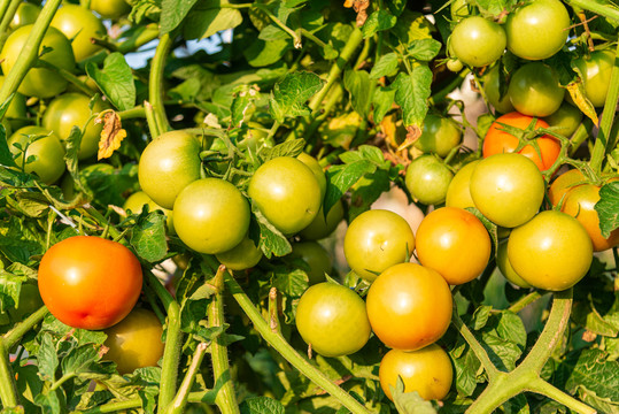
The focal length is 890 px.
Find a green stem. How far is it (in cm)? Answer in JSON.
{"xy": [606, 120], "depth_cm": 67.8}
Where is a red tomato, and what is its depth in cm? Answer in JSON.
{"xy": [90, 282], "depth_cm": 62.9}
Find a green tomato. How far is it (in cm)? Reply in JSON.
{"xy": [550, 251], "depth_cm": 62.7}
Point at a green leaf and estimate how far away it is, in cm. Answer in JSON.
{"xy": [414, 94], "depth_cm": 69.9}
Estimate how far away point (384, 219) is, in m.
0.67
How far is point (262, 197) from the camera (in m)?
0.65
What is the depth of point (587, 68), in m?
0.69
